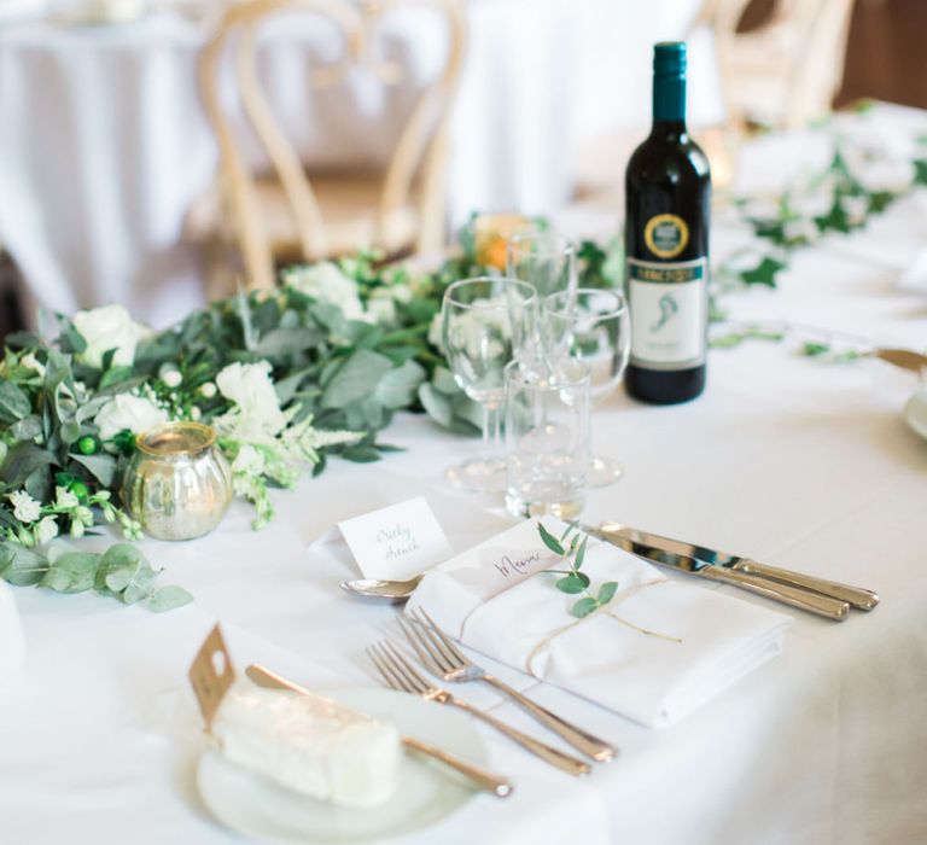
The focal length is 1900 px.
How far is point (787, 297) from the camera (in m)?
1.861
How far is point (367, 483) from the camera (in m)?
1.480
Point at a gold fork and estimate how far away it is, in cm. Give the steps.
Pixel: (432, 693)
Edge pixels: (367, 652), (584, 773)
Size in pixels = √((584 - 367)² + (773 - 652)²) = 248 px
Actual size ≈ 15.3 cm
Distance from the camera = focal length × actual size / size in pixels = 1900 × 15.3 / 248 = 117.2 cm
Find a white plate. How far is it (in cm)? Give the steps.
Pixel: (342, 822)
Edge pixels: (216, 815), (484, 747)
Size in pixels = √((484 - 216)² + (815 - 747)²) = 276 px
Actual size ≈ 15.4 cm
Distance from the camera = focal length × actual size / size in pixels = 1900 × 15.4 / 276 = 106.0 cm
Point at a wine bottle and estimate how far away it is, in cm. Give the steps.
Pixel: (668, 245)
Edge pixels: (668, 42), (668, 401)
Size in pixels = 401 - 42 = 359 px
Actual size ≈ 28.5 cm
Distance from the camera = focal length × actual size / size in pixels = 1900 × 28.5 / 359 = 150.8 cm
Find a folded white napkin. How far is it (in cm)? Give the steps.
Pixel: (602, 639)
Edge pixels: (421, 584), (765, 660)
Size in pixels = √((765 - 421)² + (660 - 584)²) = 352 px
Actual size ≈ 22.0 cm
Distance from the camera = focal length × actual size / size in pixels = 1900 × 22.0 / 352 = 118.8 cm
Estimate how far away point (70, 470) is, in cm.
140.0
